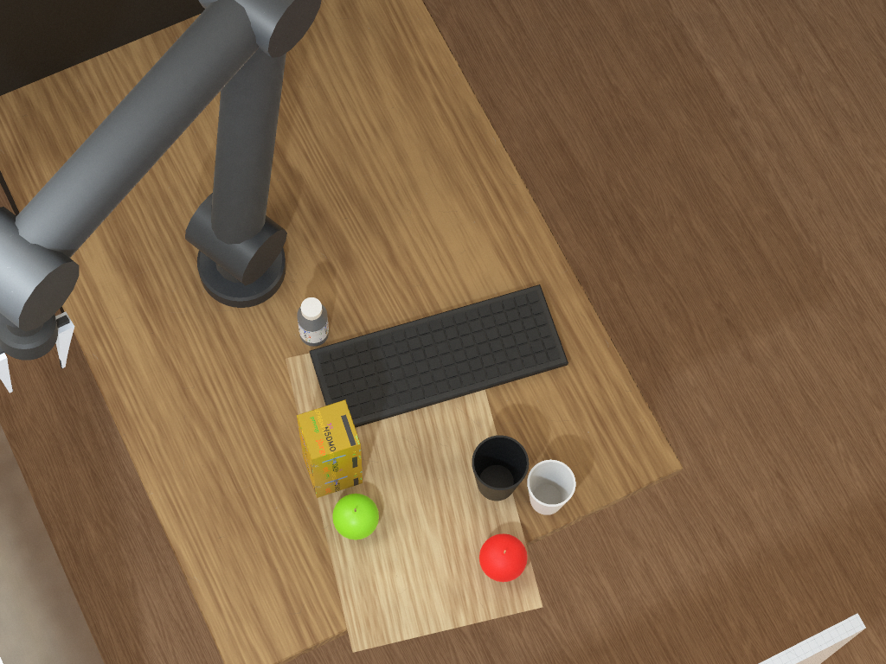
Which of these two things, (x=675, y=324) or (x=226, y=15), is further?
(x=675, y=324)

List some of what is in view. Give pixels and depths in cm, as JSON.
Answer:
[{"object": "keyboard", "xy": [440, 356], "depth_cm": 268.3}]

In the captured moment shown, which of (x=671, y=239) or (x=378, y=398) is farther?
(x=671, y=239)

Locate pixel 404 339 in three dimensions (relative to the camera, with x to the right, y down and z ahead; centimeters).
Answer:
(-5.7, 1.1, 269.2)

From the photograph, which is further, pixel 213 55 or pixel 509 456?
pixel 509 456

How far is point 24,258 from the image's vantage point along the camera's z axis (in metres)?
2.049

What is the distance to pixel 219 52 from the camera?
6.945 ft

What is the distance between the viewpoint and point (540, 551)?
354.4 centimetres

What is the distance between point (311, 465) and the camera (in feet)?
8.185

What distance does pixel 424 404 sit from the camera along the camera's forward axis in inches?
104.78

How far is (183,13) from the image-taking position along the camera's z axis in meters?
2.865

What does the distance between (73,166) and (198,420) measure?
0.656 m

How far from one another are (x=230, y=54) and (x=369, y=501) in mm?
732

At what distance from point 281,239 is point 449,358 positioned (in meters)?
0.300

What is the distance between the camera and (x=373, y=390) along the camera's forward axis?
2663mm

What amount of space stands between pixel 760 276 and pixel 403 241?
1220mm

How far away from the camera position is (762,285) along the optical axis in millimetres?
3749

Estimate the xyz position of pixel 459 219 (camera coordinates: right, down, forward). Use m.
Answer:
(0.024, -0.171, 2.780)
